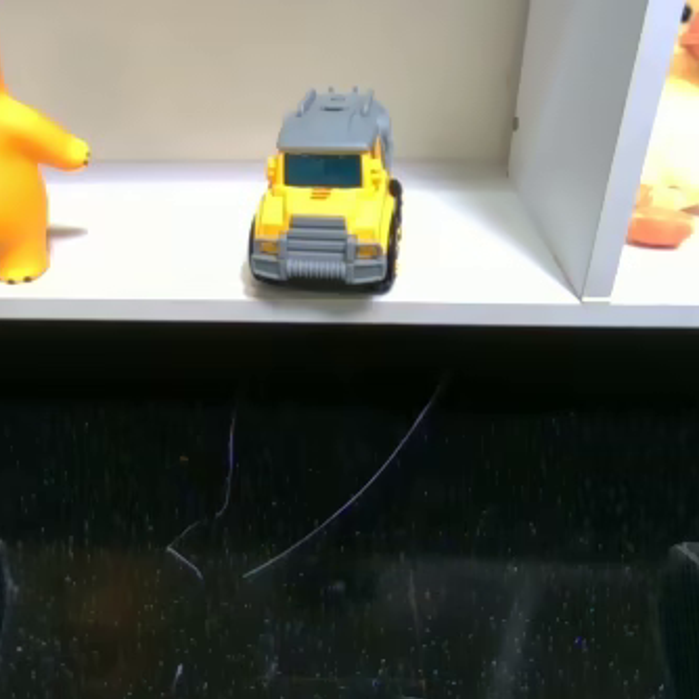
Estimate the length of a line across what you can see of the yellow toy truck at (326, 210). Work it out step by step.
Real size ≈ 7.8 cm
Endpoints: (321, 283), (336, 93)
Apparent size = √((336 - 321)² + (283 - 93)²) = 191 px
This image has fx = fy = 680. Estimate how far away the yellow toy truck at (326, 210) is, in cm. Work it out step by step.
Depth = focal length · real size / apparent size = 680 · 7.8 / 191 = 27.8 cm
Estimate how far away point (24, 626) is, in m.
0.271
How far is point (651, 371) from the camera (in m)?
0.417
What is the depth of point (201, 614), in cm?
27.4
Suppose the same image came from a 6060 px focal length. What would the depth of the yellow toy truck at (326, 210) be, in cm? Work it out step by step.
Depth = focal length · real size / apparent size = 6060 · 7.8 / 191 = 247.5 cm
